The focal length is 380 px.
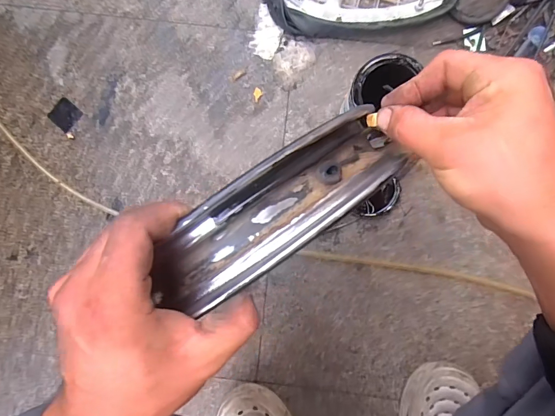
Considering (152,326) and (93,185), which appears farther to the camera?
(93,185)

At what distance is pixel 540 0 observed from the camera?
61.1cm

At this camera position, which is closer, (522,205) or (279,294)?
(522,205)

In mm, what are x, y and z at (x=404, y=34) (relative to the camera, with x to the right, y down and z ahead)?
(216, -295, 642)

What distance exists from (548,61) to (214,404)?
80.4 centimetres

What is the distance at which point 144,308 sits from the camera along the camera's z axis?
0.19 meters

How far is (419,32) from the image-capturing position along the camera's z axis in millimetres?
644

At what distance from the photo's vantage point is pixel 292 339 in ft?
2.11

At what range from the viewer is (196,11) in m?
0.65

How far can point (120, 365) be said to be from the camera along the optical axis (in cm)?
18.4

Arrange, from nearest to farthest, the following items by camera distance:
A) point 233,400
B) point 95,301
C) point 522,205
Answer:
point 95,301, point 522,205, point 233,400

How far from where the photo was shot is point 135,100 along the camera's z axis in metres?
0.66

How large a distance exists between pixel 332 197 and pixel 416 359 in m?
0.53

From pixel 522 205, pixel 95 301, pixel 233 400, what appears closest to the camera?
pixel 95 301

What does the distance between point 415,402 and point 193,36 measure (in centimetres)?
70.9

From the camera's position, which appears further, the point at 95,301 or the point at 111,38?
the point at 111,38

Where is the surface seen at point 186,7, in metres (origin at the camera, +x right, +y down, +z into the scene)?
(-0.158, -0.347, 0.653)

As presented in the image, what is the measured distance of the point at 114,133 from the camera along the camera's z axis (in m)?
0.66

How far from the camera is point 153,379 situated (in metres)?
0.19

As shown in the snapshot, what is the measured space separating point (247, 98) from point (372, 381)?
1.742 feet

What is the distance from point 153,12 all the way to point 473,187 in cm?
64.0

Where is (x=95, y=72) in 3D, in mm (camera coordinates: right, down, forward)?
(-319, -238, 661)

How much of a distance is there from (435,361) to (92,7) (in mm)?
840
